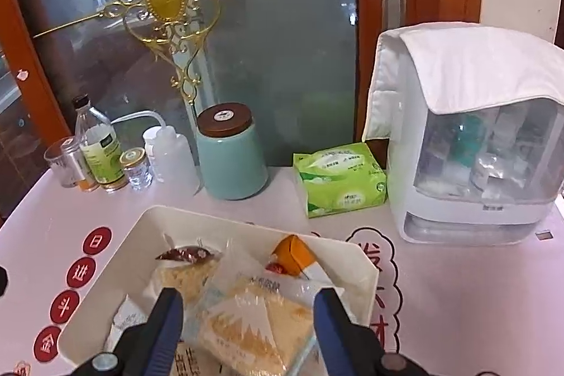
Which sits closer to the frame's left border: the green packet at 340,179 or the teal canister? the teal canister
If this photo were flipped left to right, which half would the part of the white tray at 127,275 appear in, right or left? right
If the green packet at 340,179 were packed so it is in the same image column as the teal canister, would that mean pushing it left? yes
